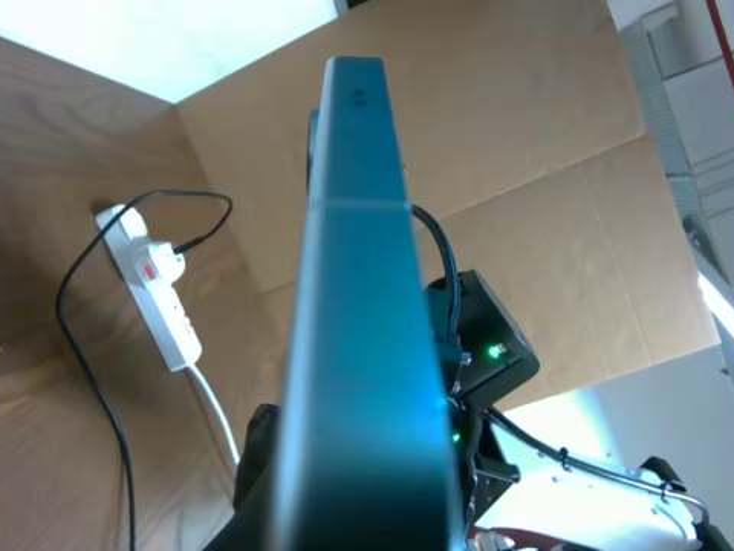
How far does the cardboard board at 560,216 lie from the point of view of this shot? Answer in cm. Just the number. 92.9
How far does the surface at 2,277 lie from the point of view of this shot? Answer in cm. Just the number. 39.5
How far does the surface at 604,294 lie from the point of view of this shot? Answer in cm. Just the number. 95.0
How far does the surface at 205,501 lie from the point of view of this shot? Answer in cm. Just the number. 55.9
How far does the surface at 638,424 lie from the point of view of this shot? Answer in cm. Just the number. 368.4
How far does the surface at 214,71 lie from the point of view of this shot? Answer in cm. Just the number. 88.8
